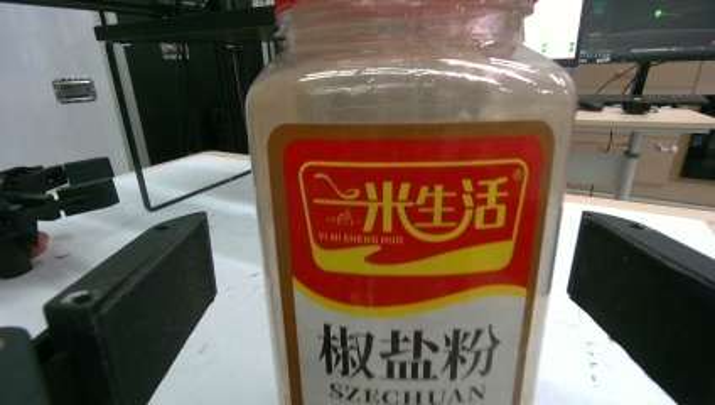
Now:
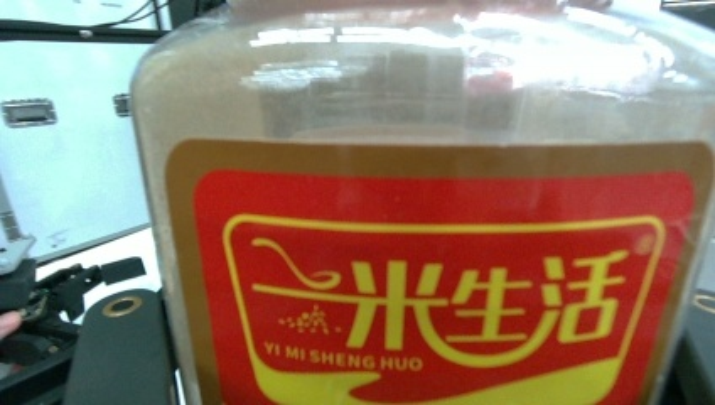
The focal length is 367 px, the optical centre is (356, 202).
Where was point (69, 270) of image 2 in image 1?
[28, 168]
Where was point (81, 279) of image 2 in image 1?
[42, 176]
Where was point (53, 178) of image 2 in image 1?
out of view
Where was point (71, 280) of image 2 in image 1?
[31, 174]
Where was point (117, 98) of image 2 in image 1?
[57, 83]
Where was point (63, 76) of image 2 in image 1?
out of view
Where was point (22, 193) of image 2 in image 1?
out of view
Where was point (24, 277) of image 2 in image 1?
out of view
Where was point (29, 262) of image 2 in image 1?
out of view
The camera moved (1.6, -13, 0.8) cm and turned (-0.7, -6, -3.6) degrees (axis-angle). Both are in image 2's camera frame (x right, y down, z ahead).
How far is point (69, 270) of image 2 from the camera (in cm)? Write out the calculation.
In image 1: (28, 168)
Lens distortion: small
With the camera's turn undone = (28, 168) rotated by (0.7, 6, 3.6) degrees = (94, 149)
Disparity in y = 149 - 270 = -121 px
Pixels from centre = 149 - 202 = -53 px
Depth = (focal length * move down - pixels from centre * move ahead) / disparity = (367 * (-13) - (-53) * 0.8) / (-121) = (-4771 - (-42.4)) / (-121) = -4728.6 / (-121) = 39.1 cm
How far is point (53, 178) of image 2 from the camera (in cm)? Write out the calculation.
In image 1: out of view, so can't triangulate
Depth by eye ≈ 156.0 cm
